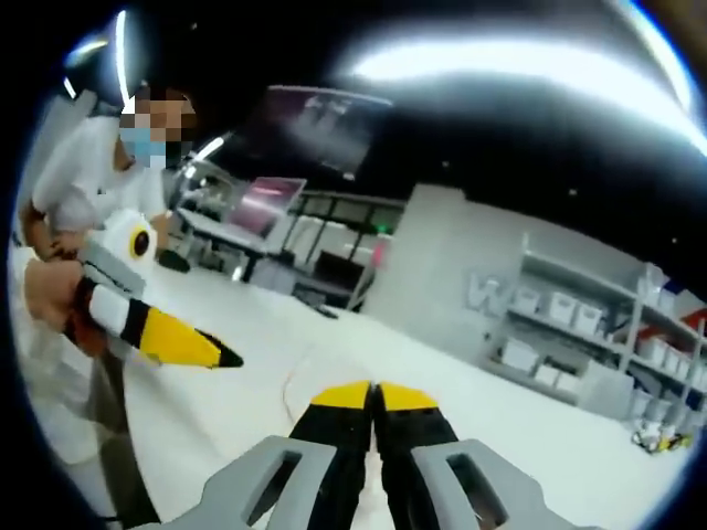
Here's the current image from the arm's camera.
The picture puts point (518, 252) at a depth of 2.49 m.
Relative to the camera, point (380, 279) sits at a depth of 3.17 m.
The range offset of point (283, 305) beyond point (336, 349) is 0.18 m.
Point (502, 248) and point (238, 383) are 3.05 m apart.
The range from the camera to point (308, 284) is 2.47 m.
The extra depth of point (502, 248) over point (238, 383) is 2.39 m.
Measured in 3D, the distance from point (380, 279) to point (283, 305) is 2.52 m.
Between point (308, 284) and point (518, 252), the distance is 2.55 m.
